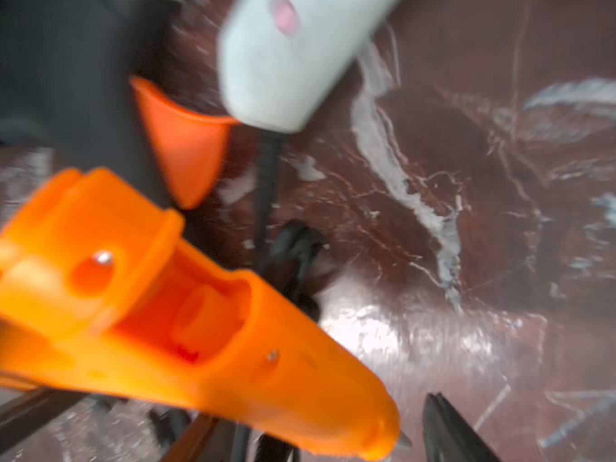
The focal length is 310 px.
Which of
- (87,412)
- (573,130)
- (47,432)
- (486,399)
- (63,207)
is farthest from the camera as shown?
(47,432)

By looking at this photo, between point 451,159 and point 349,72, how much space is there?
1.86 inches

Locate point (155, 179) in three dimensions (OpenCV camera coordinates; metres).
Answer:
(-0.056, -0.018, 0.119)

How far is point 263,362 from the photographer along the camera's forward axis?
0.061 meters

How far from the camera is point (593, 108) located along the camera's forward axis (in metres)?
0.090

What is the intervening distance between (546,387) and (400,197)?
9.1cm

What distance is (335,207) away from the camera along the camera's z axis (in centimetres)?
12.5

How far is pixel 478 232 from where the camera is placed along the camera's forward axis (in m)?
0.110

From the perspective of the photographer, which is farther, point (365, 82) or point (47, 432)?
point (47, 432)

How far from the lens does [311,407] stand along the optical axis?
0.069 meters

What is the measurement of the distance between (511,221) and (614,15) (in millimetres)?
61

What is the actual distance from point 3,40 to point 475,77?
163mm

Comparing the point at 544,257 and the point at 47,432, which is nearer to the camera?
the point at 544,257

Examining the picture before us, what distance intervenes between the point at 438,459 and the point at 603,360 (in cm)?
7.8

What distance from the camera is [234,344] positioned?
5.9 centimetres

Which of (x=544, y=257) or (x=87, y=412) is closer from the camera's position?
(x=544, y=257)

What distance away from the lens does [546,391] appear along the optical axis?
0.114 meters

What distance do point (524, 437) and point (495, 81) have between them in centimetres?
13.2

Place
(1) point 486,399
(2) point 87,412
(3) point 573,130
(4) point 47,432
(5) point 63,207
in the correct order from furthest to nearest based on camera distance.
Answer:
(4) point 47,432 → (2) point 87,412 → (1) point 486,399 → (3) point 573,130 → (5) point 63,207

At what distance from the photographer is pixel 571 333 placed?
107 mm

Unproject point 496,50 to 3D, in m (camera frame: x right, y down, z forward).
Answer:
(0.061, -0.054, 0.095)

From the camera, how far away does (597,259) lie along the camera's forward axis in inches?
3.90

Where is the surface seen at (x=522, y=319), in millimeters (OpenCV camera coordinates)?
(82, 31, 111)
